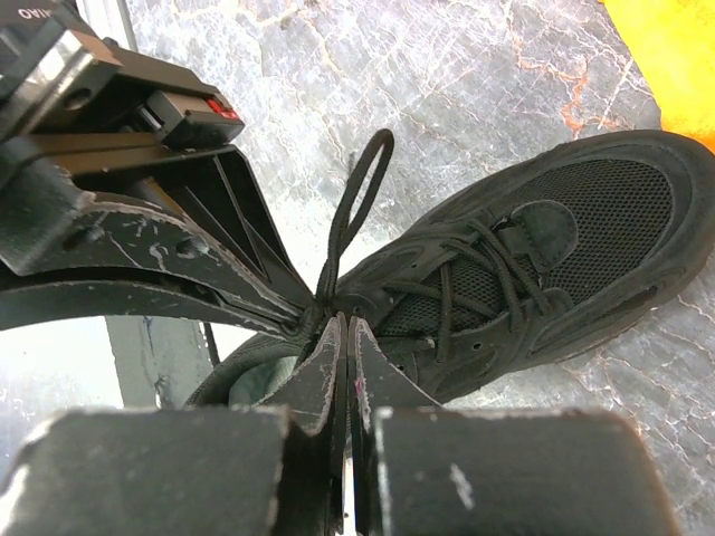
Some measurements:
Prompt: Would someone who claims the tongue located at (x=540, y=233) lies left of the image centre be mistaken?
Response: yes

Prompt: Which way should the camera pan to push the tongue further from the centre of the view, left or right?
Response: left

